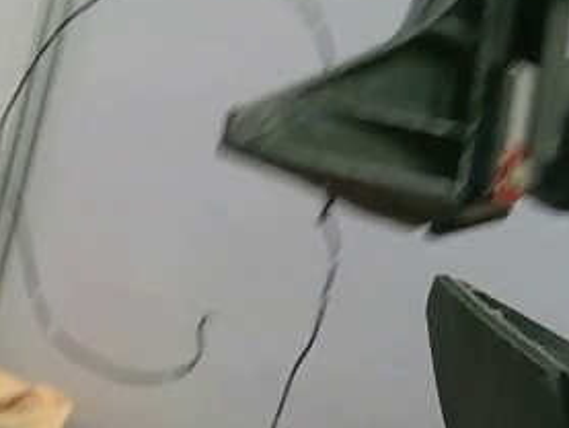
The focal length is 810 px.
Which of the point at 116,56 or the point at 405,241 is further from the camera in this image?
the point at 116,56

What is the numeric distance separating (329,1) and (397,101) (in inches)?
23.07

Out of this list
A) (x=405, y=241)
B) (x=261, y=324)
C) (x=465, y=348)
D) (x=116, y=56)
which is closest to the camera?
(x=465, y=348)

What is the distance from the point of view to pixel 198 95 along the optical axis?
0.891 m

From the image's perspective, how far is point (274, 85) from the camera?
2.819ft

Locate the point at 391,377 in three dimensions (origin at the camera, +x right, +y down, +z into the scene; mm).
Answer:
(103, 160, 803)

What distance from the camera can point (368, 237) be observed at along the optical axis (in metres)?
0.817

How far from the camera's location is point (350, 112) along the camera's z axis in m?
0.277

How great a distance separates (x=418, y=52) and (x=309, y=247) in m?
0.560

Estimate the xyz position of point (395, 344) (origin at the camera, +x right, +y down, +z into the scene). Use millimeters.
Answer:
(107, 127, 802)

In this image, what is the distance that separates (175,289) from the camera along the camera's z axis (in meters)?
0.893

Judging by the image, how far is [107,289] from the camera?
36.42 inches

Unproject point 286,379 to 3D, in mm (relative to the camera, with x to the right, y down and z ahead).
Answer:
(1, 171, 842)

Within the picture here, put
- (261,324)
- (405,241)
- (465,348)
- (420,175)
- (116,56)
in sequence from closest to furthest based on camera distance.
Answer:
1. (465,348)
2. (420,175)
3. (405,241)
4. (261,324)
5. (116,56)

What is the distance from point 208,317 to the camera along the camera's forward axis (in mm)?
877

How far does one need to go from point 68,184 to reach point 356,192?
731mm

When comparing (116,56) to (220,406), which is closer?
(220,406)

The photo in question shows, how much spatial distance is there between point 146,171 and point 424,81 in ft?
2.158

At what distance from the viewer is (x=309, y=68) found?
0.845m

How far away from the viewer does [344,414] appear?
0.819 meters

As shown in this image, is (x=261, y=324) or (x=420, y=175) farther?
(x=261, y=324)

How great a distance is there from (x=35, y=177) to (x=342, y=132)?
76.8 cm

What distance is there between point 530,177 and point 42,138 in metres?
0.801
